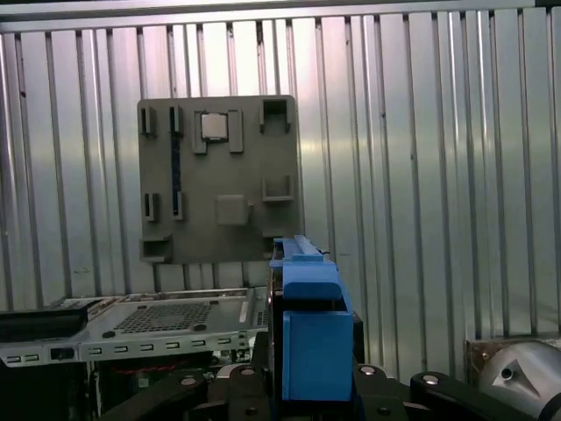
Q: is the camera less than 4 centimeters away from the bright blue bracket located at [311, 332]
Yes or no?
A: No.
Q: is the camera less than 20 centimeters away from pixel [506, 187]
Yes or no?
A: No.
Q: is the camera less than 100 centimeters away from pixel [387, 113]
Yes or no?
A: Yes.
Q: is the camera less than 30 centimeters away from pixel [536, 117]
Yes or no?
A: No.
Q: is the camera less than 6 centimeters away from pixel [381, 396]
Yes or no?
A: No.
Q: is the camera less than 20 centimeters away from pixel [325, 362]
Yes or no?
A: Yes.
